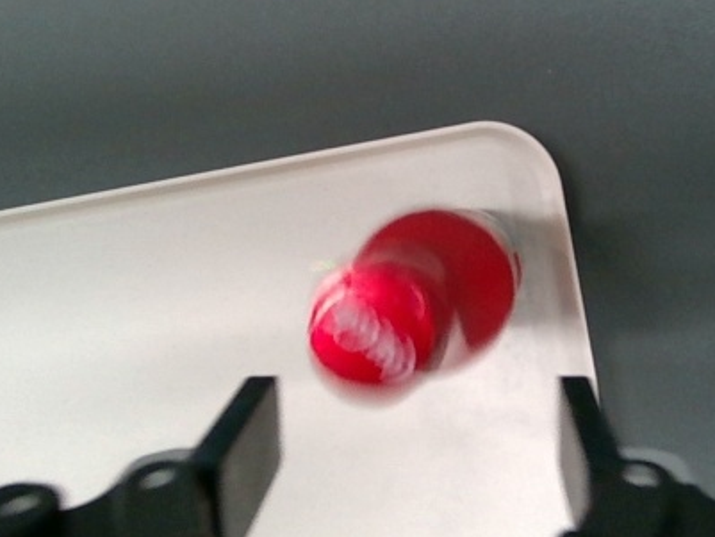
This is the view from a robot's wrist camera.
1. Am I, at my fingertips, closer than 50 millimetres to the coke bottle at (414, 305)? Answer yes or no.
Yes
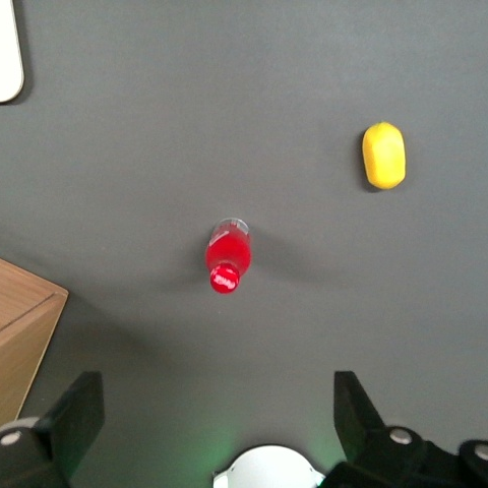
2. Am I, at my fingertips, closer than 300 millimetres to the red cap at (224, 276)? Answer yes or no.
Yes
